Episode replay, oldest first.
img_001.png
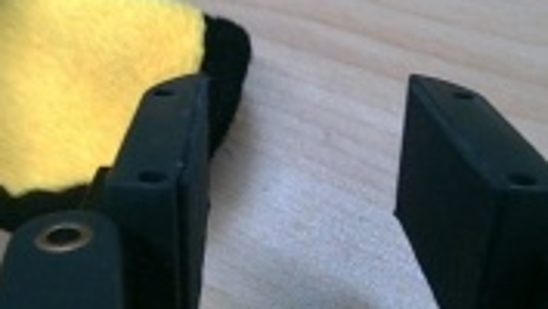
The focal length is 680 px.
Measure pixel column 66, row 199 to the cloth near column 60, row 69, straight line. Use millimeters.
35 millimetres.
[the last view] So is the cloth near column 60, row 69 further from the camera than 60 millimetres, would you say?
Yes.
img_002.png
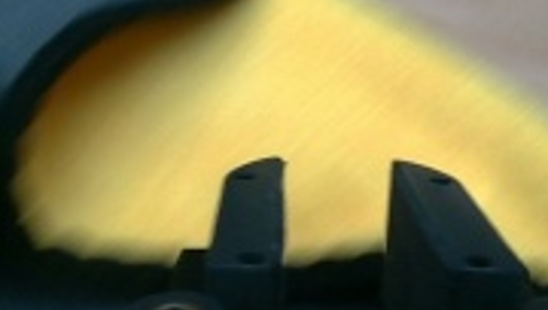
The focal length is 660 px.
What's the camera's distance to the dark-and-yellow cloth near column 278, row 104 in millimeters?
143 millimetres.
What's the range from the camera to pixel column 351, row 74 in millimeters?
148 millimetres.
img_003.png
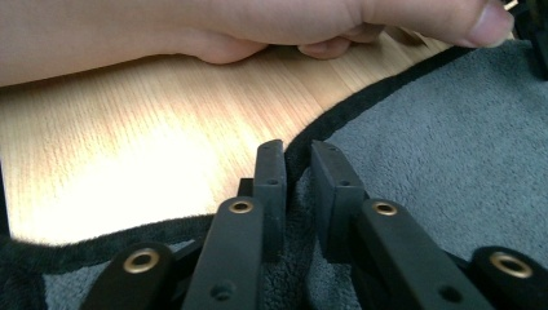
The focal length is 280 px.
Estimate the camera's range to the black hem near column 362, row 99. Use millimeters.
139 millimetres.
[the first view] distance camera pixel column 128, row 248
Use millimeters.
71 millimetres.
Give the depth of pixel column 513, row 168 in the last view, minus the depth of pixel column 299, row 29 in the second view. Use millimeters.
-47 millimetres.
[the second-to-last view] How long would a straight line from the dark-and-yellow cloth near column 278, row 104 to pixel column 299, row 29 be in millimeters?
25 millimetres.
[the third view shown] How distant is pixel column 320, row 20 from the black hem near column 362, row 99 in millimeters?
46 millimetres.
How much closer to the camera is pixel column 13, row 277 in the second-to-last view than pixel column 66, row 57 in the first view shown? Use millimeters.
30 millimetres.
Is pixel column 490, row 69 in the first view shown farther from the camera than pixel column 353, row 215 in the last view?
Yes.
